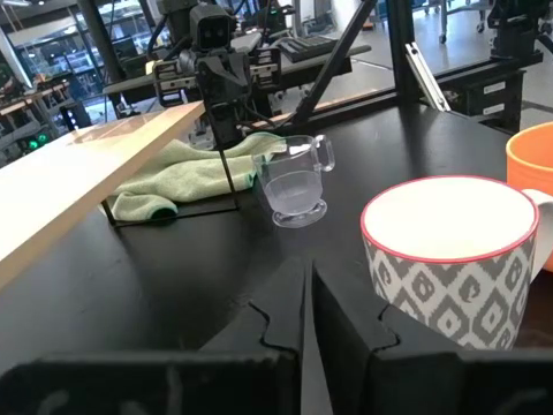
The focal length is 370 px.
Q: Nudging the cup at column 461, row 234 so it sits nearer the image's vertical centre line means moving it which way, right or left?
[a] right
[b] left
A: [b]
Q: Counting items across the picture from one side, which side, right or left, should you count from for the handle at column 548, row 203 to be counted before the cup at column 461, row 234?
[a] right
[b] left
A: [a]
